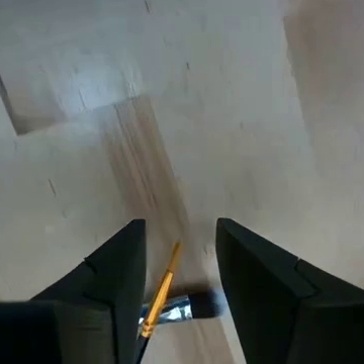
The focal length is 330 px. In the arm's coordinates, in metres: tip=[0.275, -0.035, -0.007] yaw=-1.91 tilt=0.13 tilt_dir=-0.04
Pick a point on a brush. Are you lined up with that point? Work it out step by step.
Brush: at (161, 289)
Going straight down, the gripper lands at: (188, 229)
Offset right in the picture ≈ -0.008 m
Offset up in the picture ≈ -0.021 m
Picture right, in the arm's axes = (cos(yaw), sin(yaw)) = (cos(-1.91), sin(-1.91)) = (-0.333, -0.943)
Picture up, in the arm's axes = (-sin(yaw), cos(yaw)) = (0.943, -0.333)
Move = offset right × picture right + offset up × picture up = -0.008 × (-0.333, -0.943) + (-0.021) × (0.943, -0.333) = (-0.017, 0.015) m
Target = tip + move = (0.275, -0.035) + (-0.017, 0.015) = (0.258, -0.020) m
Length of the move = √((-0.017)² + 0.015²) = 0.023 m
Lined up (within 0.02 m)? 0.023 ≥ 0.02, so no
